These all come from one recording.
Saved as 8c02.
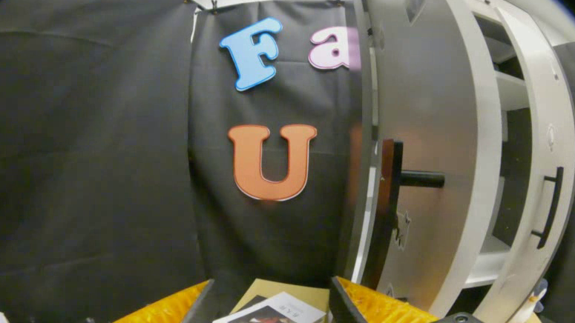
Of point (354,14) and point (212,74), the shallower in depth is point (354,14).
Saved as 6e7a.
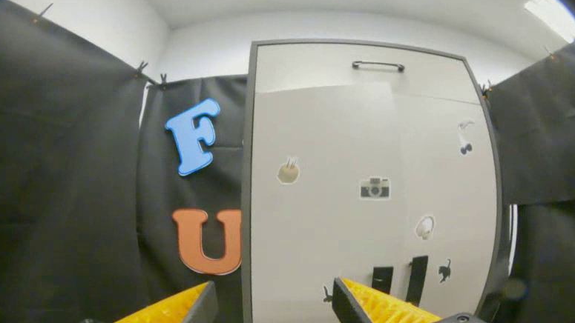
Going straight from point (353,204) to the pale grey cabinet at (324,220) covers 54 millimetres.
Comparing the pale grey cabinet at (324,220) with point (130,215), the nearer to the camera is the pale grey cabinet at (324,220).
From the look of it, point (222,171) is 925 millimetres from the camera.
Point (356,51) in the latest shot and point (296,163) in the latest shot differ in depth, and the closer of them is point (296,163) in the latest shot.
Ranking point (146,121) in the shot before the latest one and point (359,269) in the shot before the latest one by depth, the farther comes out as point (146,121) in the shot before the latest one.
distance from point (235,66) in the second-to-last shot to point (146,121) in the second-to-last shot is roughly 424 millimetres
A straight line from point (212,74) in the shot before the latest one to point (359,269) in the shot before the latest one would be 887 millimetres long.
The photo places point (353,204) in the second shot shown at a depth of 357 millimetres.
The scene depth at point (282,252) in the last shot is 352 millimetres.
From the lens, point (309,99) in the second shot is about 402 millimetres away.
